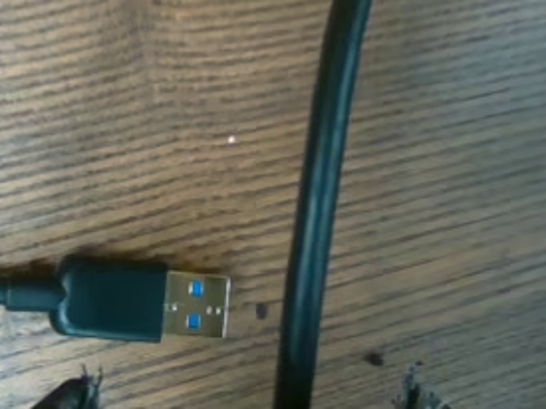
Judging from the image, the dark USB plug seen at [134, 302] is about 3 cm long.
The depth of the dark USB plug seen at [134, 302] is 12 cm.
